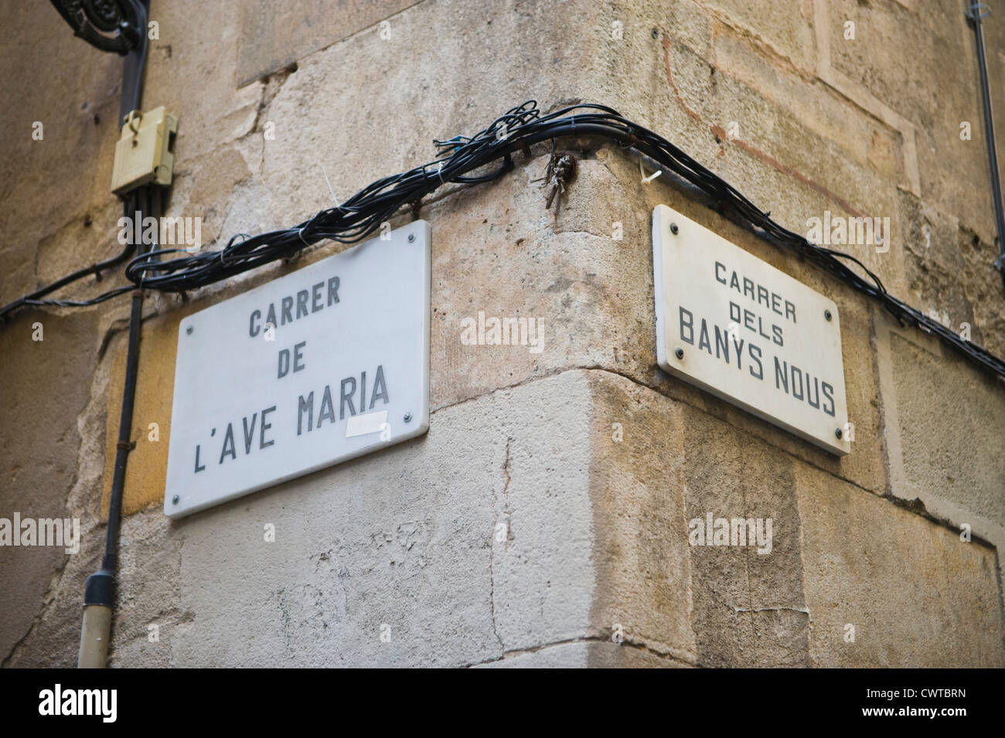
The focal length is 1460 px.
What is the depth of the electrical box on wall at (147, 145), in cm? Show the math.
Edges: (136, 110), (129, 192)
True size ≈ 23.6 cm
Apparent size = √((136 - 129)² + (192 - 110)²) = 82 px
Distance = focal length × true size / apparent size = 1460 × 23.6 / 82 = 420.2 cm
